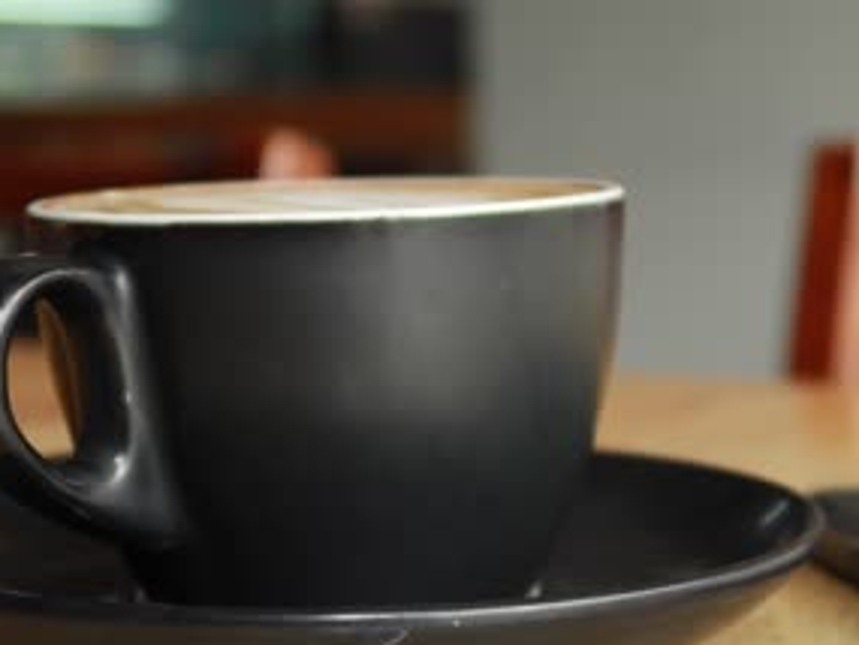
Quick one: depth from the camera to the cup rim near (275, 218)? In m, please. 0.51
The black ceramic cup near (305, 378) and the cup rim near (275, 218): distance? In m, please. 0.03
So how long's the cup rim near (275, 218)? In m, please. 0.10
